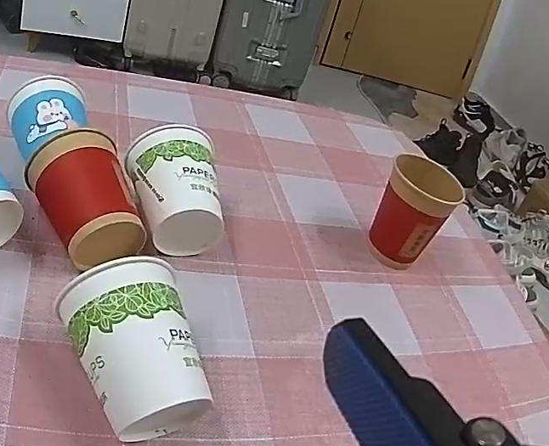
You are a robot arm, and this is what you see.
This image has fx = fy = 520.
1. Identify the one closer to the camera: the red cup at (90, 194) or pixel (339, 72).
the red cup at (90, 194)
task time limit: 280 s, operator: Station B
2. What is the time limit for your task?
280 seconds
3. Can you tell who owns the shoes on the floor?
No, I can't tell who owns them from the photo.
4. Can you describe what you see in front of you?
I see several paper cups on a pink and white checked tablecloth, most of them grouped on the left and a red one standing apart on the right. Behind the table are suitcases, a wooden door and a pile of shoes. Part of a dark blue gripper shows at the bottom edge.
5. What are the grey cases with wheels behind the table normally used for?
Carrying belongings when travelling
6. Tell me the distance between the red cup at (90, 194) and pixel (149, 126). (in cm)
23.6 cm
